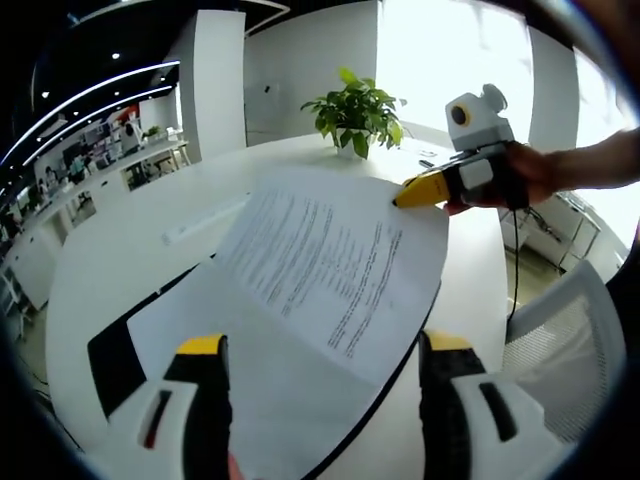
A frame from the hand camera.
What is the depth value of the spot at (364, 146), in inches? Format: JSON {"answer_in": 27.3}
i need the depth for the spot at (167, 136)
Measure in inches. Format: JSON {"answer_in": 114.7}
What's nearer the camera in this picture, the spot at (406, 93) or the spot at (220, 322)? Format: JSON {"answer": "spot at (220, 322)"}
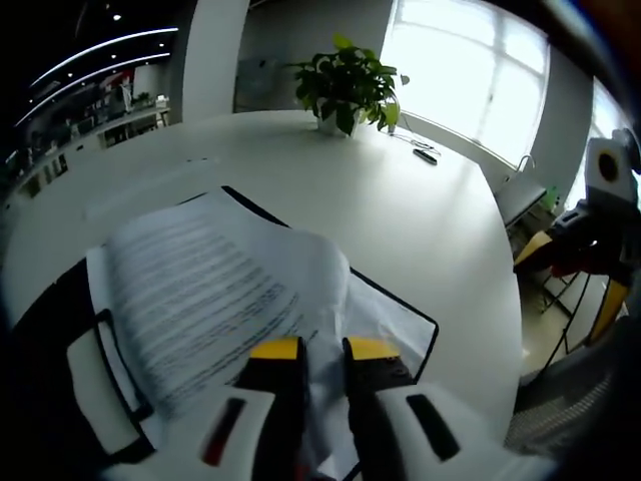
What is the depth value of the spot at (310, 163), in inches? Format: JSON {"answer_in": 15.7}
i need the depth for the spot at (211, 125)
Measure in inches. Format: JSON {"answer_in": 24.0}
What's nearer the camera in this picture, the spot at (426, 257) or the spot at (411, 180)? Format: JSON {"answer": "spot at (426, 257)"}
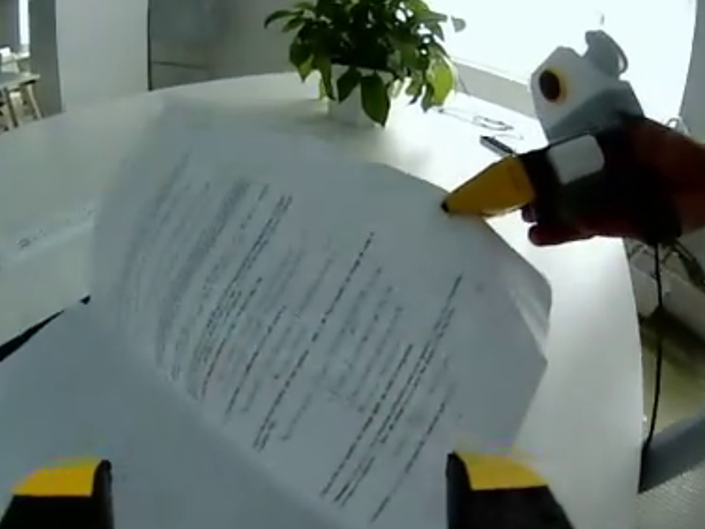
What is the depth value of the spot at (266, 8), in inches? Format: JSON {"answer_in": 93.3}
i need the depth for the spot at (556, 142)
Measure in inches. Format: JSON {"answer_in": 7.5}
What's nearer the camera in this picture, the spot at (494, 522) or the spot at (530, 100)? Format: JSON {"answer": "spot at (494, 522)"}
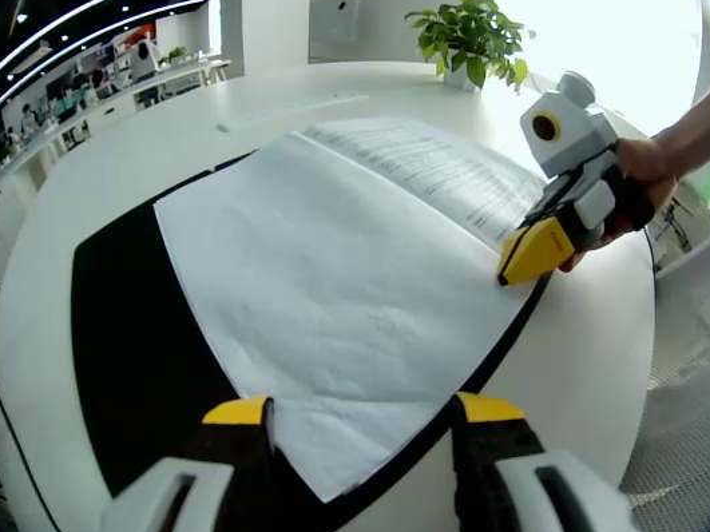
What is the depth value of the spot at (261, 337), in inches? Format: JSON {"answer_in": 5.6}
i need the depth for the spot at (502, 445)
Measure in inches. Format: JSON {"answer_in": 2.5}
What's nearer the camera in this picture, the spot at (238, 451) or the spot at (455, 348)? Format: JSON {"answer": "spot at (238, 451)"}
